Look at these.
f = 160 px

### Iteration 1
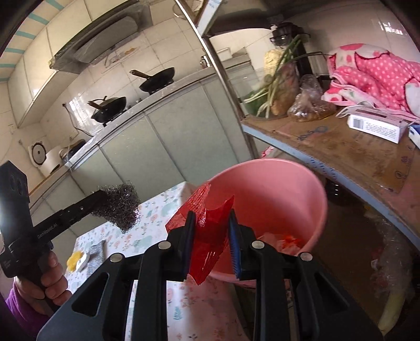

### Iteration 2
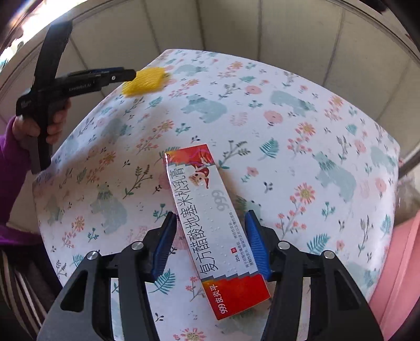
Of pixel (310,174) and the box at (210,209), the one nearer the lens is the box at (210,209).
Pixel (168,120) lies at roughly 192 mm from the camera.
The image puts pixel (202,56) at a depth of 253 mm.
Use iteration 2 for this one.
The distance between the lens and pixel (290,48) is 565 mm.
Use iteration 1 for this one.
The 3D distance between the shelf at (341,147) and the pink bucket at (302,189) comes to 105 mm.
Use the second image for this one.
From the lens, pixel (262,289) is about 86 mm away.
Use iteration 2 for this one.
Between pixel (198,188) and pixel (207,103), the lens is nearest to pixel (198,188).
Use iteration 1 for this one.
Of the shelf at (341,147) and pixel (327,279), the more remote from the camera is the shelf at (341,147).
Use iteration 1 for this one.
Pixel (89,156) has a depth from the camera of 895 mm.
